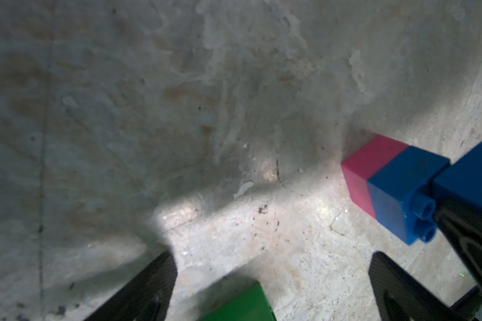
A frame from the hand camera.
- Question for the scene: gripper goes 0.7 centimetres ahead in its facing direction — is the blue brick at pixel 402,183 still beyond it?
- yes
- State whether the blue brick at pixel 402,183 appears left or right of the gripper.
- Pretty sure it's right.
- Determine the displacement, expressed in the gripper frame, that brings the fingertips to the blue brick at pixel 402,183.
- It's 6.3 centimetres right, 2.6 centimetres up and 1.8 centimetres forward.
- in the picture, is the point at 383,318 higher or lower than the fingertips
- In the picture, the point at 383,318 appears lower than the fingertips.
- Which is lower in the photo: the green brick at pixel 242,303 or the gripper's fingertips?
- The green brick at pixel 242,303 is lower in the photo.
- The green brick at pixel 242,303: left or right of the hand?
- Left, as far as I can tell.
